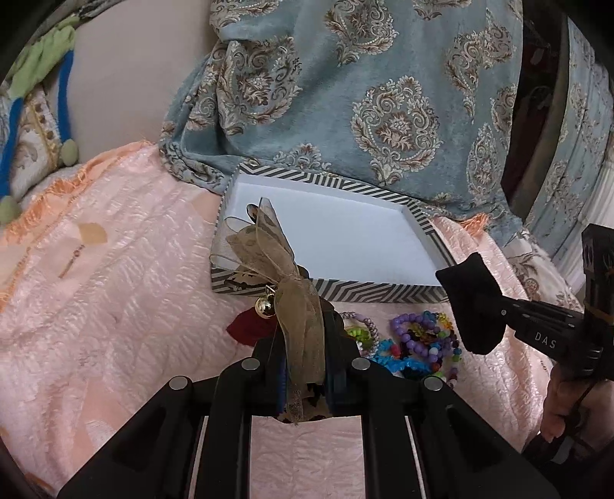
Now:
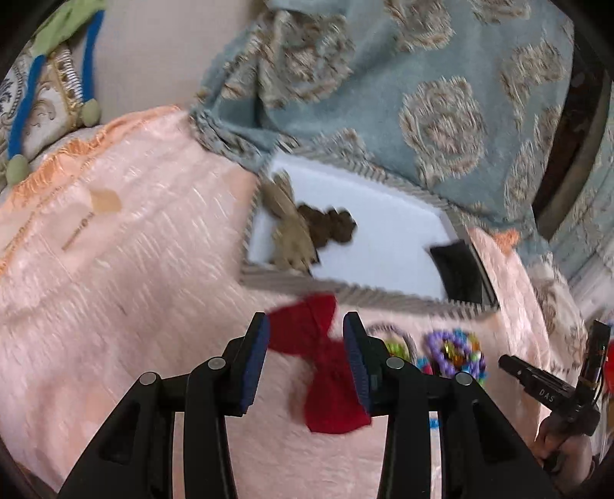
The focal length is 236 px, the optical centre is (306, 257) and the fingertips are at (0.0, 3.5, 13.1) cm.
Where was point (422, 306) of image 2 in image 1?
[386, 294]
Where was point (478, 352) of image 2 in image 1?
[449, 330]
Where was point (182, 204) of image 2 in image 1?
[159, 229]
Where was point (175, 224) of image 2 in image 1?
[155, 246]
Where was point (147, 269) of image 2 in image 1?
[134, 284]
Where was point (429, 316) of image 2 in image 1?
[394, 302]
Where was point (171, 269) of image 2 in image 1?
[154, 283]
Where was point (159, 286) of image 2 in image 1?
[144, 298]
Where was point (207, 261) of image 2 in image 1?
[183, 275]
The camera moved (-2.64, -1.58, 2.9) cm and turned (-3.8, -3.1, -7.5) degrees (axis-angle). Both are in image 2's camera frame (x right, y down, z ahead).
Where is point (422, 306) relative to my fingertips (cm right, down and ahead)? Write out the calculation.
In image 1: (386, 294)
Lens distortion: too large to triangulate
Estimated depth ~ 21.1 cm
Right of the camera ~ 11.5 cm
Down from the camera ~ 4.9 cm
Offset = (right, down, depth) - fingertips = (11.5, 4.9, 21.1) - (0.0, 3.5, 13.1) = (11.5, 1.4, 8.0) cm
Between the fingers? no
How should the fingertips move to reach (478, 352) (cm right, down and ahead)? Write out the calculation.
In image 1: (449, 330)
Lens distortion: too large to triangulate
Estimated depth ~ 18.6 cm
Right of the camera ~ 18.1 cm
Down from the camera ~ 10.1 cm
Offset = (right, down, depth) - fingertips = (18.1, 10.1, 18.6) - (0.0, 3.5, 13.1) = (18.1, 6.6, 5.5) cm
Between the fingers? no
